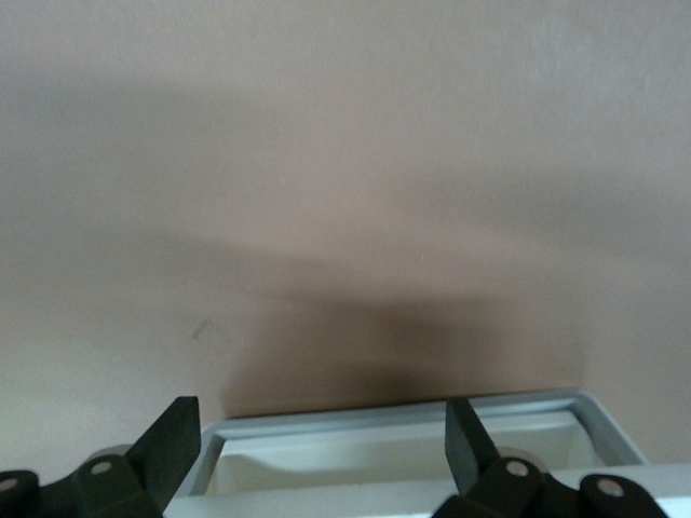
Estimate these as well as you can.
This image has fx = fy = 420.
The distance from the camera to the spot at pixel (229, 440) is 30.2 centimetres.
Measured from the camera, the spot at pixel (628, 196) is 24.3 centimetres away.
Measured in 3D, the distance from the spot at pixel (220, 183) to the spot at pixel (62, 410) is 23.0 centimetres.
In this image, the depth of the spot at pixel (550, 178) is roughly 24.0 centimetres.
